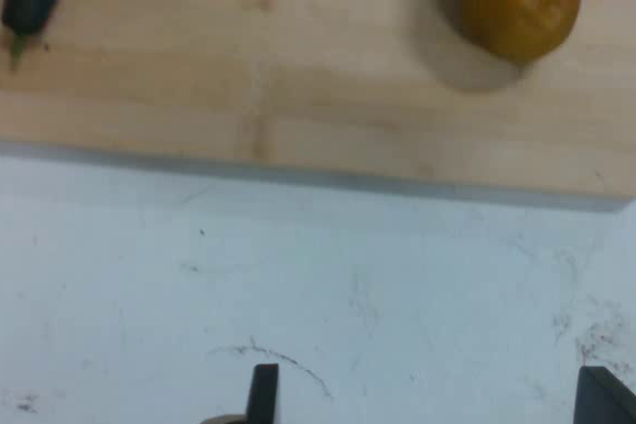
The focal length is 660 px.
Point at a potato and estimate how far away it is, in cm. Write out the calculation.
Position in the image: (518, 23)
Edges: (461, 33), (569, 33)
Size in the image = 569 − 461 = 108 px
Real size ≈ 4.4 cm
Depth = focal length × real size / size in the image = 660 × 4.4 / 108 = 26.9 cm
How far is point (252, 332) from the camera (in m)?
0.329
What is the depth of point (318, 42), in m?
0.292
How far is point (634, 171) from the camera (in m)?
0.310
